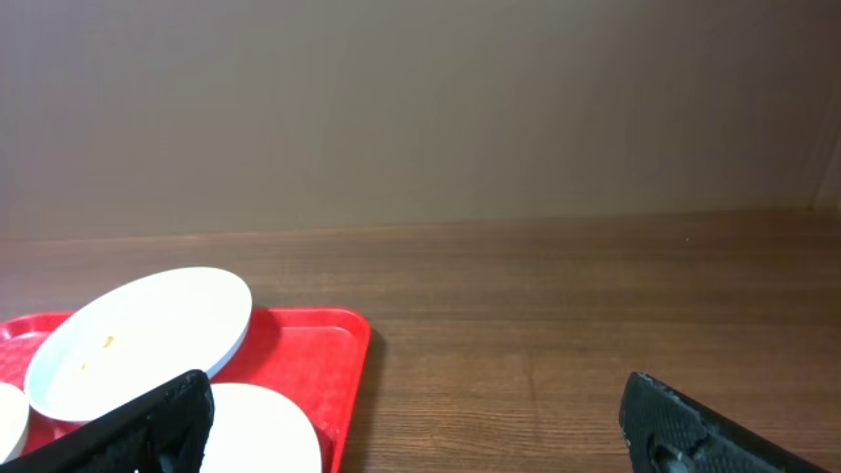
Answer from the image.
Determine whether the plate located at <162, 329> lies to the left or right of the gripper fingers in image coordinates.
Left.

Would a person carrying the large red rectangular plastic tray located at <298, 356> over to the plate located at <162, 329> have to move it toward the right or the left side of the photo?
Left.

